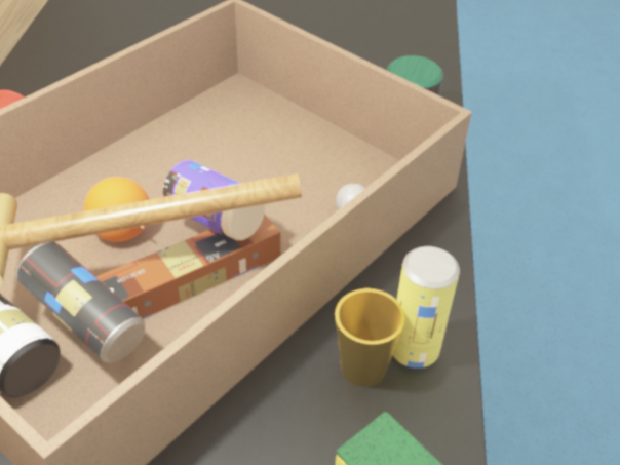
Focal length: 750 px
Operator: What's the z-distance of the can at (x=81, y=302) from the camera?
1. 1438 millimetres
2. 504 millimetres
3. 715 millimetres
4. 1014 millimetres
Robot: 3. 715 millimetres
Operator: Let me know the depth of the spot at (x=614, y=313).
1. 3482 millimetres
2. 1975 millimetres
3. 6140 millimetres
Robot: 2. 1975 millimetres
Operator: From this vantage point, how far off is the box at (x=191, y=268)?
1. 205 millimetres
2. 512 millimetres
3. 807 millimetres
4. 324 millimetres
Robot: 3. 807 millimetres
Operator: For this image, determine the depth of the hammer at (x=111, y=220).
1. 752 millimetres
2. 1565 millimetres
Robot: 1. 752 millimetres
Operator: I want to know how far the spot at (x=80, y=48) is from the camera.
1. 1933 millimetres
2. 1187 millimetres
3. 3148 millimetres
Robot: 2. 1187 millimetres
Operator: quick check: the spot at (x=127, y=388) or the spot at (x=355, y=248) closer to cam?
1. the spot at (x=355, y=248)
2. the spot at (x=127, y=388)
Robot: 2. the spot at (x=127, y=388)
